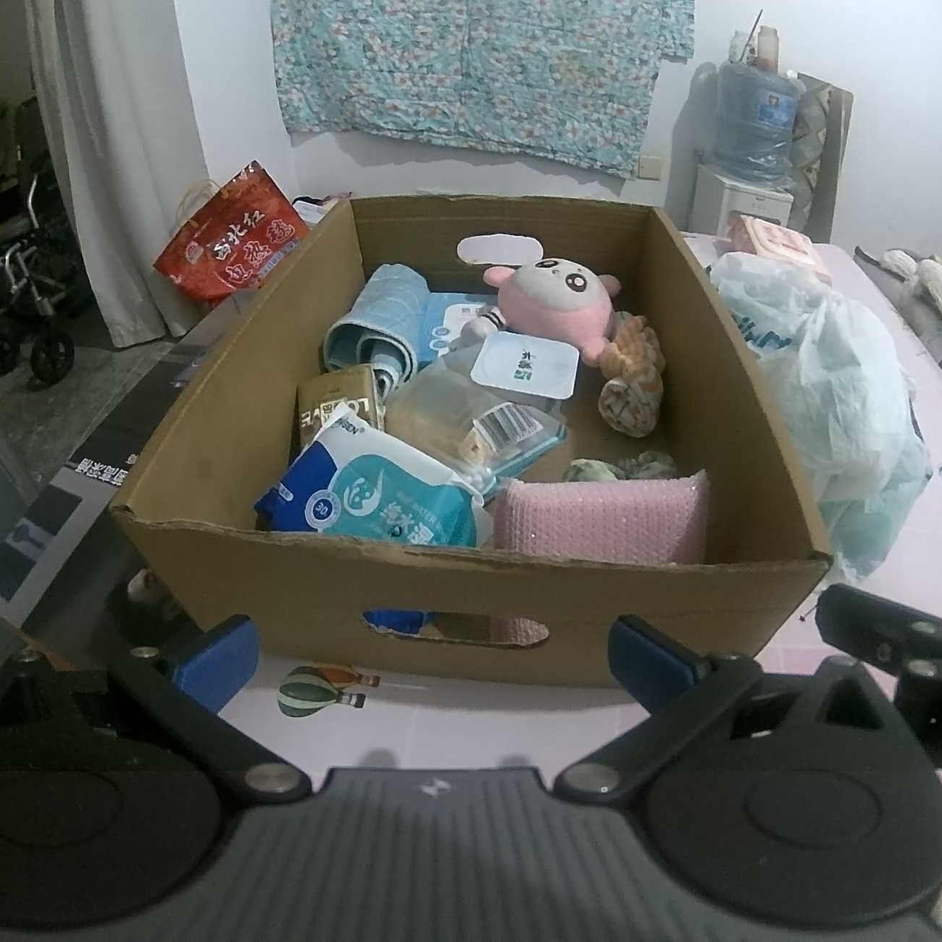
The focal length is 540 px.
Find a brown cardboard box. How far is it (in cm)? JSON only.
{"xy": [224, 443], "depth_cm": 27.4}
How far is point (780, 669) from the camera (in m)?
0.242
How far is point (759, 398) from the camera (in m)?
0.218
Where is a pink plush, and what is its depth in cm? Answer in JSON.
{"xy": [555, 299], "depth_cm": 37.7}
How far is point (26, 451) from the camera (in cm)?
113.5
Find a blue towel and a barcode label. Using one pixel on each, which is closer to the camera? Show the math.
Blue towel: at (377, 335), depth ≈ 36.7 cm
Barcode label: at (502, 427), depth ≈ 30.4 cm
Compare the depths: 30.4 < 36.7
Closer: barcode label
